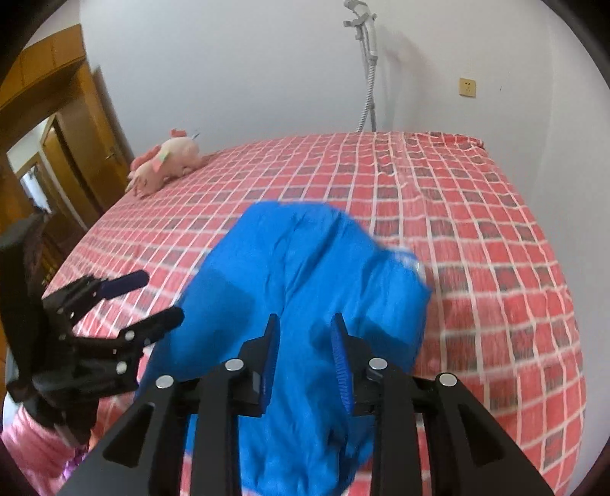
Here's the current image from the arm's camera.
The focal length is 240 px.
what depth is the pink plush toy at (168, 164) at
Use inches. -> 26.8 inches
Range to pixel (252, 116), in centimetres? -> 107.9 centimetres
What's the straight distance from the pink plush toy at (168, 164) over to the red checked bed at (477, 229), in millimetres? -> 897 millimetres
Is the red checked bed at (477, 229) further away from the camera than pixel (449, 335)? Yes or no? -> Yes
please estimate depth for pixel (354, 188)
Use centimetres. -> 43.7 centimetres
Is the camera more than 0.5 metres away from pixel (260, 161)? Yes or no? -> Yes
